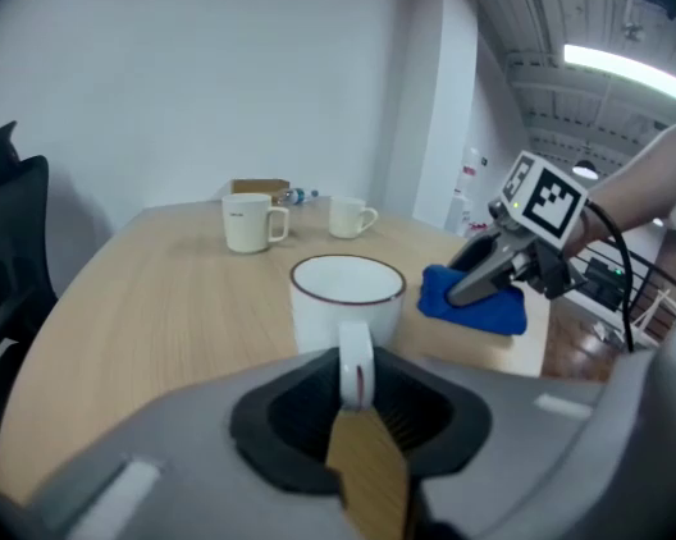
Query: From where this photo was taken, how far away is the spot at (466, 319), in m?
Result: approx. 0.218m
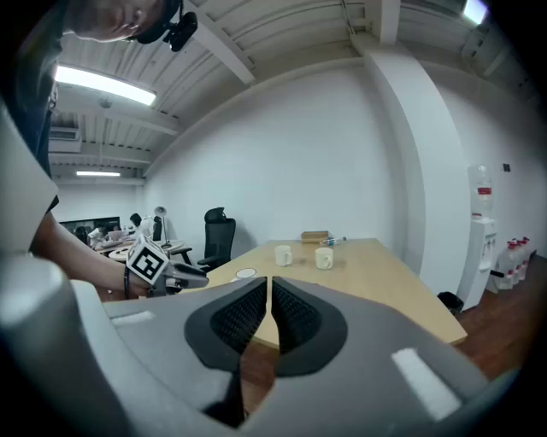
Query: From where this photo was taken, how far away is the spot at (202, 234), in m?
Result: approx. 1.814m
